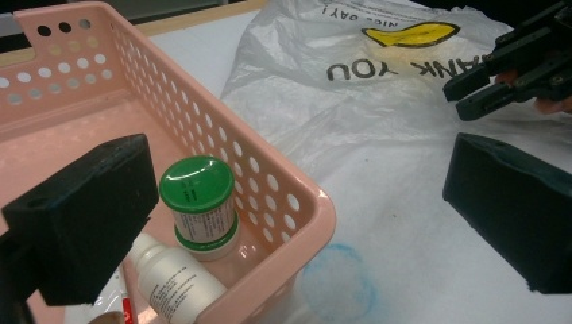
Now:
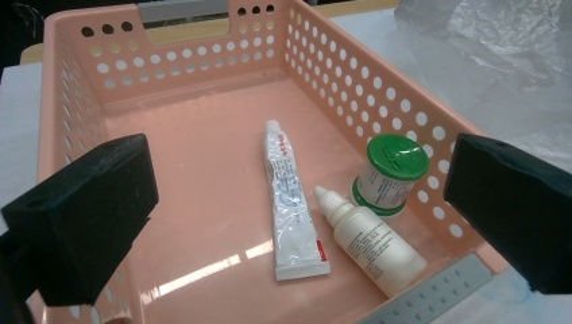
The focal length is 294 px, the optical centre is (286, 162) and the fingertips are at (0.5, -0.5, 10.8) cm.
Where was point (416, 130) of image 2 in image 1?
[223, 146]
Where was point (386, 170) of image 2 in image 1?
[176, 207]
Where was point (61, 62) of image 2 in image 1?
out of view
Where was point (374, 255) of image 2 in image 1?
[170, 312]
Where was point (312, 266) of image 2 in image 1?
out of view
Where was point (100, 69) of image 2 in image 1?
out of view
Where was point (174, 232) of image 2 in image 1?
out of view
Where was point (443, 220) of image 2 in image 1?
[275, 228]
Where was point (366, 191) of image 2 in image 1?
[180, 227]
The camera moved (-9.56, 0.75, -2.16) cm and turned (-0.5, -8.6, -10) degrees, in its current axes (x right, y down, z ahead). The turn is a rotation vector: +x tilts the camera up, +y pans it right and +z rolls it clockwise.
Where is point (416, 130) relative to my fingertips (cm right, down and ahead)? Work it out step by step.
Match in image 1: (223, 146)
Lens distortion: small
Corrected for the turn = (223, 146) rotated by (0.5, 8.6, 10) degrees = (272, 137)
Disparity in x = 272 - 416 = -144 px
Pixels from centre = 272 - 286 = -14 px
Depth = (focal length * move right - pixels from centre * move ahead) / disparity = (294 * (-9.56) - (-14) * (-2.16)) / (-144) = (-2810.64 - 30.24) / (-144) = -2840.88 / (-144) = 19.7 cm
Right of the camera = (x - centre x) * depth / focal length = (416 - 286) * 19.7 / 294 = 8.7 cm
Down from the camera = (y - centre y) * depth / focal length = (130 - 162) * 19.7 / 294 = -2.1 cm
Offset = (right, down, depth) - fingertips = (8.7, -2.1, 19.7) - (0.5, -0.5, 10.8) = (8.2, -1.6, 8.9) cm
Between the fingers? no
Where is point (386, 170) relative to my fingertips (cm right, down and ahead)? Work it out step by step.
Match in image 1: (176, 207)
Lens distortion: small
Corrected for the turn = (176, 207) rotated by (0.5, 8.6, 10) degrees = (218, 187)
Disparity in x = 218 - 386 = -168 px
Pixels from centre = 218 - 286 = -68 px
Depth = (focal length * move right - pixels from centre * move ahead) / disparity = (294 * (-9.56) - (-68) * (-2.16)) / (-168) = (-2810.64 - 146.88) / (-168) = -2957.52 / (-168) = 17.6 cm
Right of the camera = (x - centre x) * depth / focal length = (386 - 286) * 17.6 / 294 = 6.0 cm
Down from the camera = (y - centre y) * depth / focal length = (170 - 162) * 17.6 / 294 = 0.5 cm
Offset = (right, down, depth) - fingertips = (6.0, 0.5, 17.6) - (0.5, -0.5, 10.8) = (5.5, 1.0, 6.8) cm
Between the fingers? no
